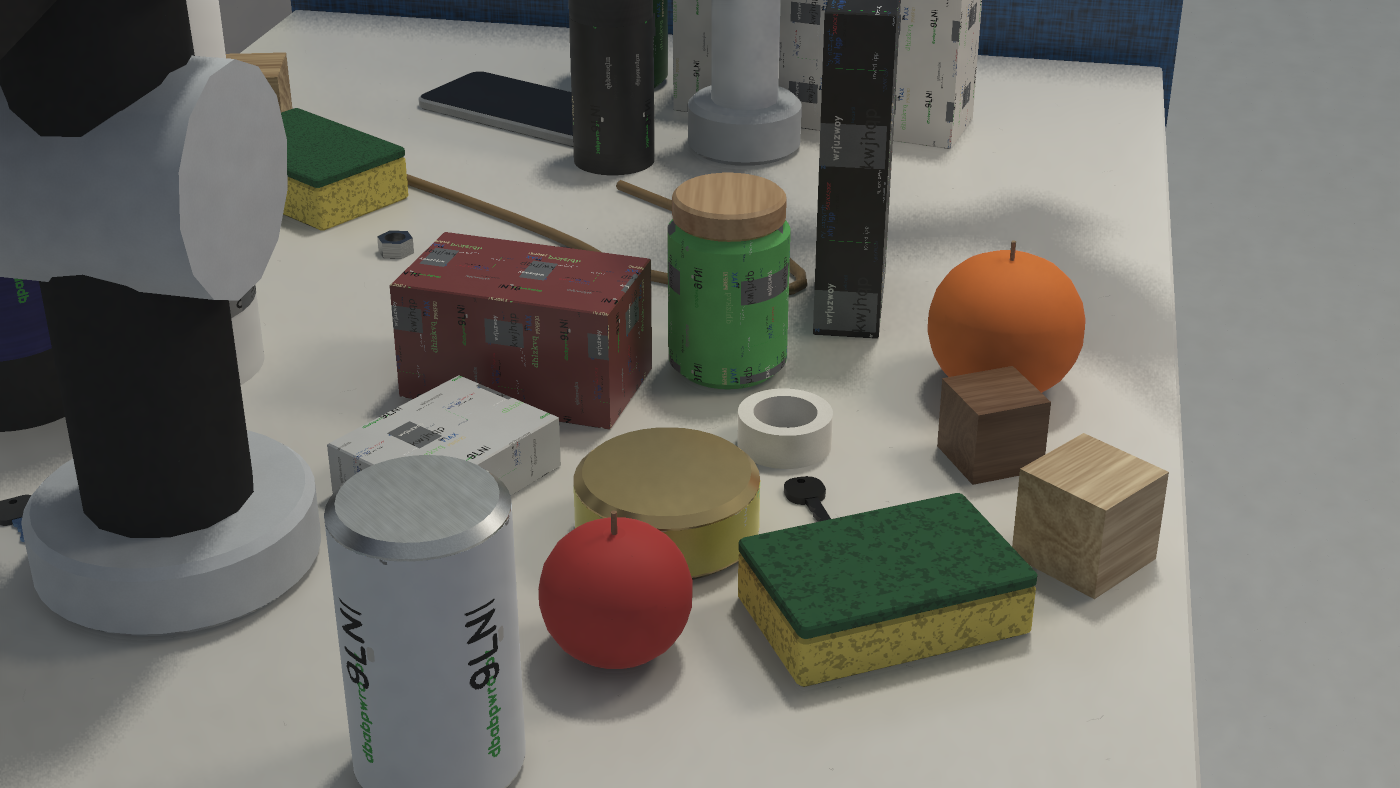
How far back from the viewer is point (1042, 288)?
0.921 metres

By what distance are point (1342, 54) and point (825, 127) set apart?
3.481 meters

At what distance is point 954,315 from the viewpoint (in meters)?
0.928

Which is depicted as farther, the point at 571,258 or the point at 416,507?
the point at 571,258

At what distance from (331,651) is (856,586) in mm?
222

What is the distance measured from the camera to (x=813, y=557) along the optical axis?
30.63 inches

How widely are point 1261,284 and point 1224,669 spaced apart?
109.1 centimetres

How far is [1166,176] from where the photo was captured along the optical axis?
1230 mm

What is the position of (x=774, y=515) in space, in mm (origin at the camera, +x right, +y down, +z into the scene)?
(35, 57, 863)

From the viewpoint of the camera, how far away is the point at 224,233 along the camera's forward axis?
0.724m

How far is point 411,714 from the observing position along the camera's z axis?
2.151 ft

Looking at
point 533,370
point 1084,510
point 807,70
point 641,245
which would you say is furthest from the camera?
point 807,70

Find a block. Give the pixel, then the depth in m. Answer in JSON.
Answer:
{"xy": [992, 423], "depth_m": 0.874}

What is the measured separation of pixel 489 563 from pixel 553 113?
0.715 meters

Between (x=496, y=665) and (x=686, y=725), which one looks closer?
(x=496, y=665)

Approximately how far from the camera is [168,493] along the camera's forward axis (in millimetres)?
774

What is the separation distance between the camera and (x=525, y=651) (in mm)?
771

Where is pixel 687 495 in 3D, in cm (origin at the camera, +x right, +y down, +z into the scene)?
(-0.6, 4.5, 81.3)
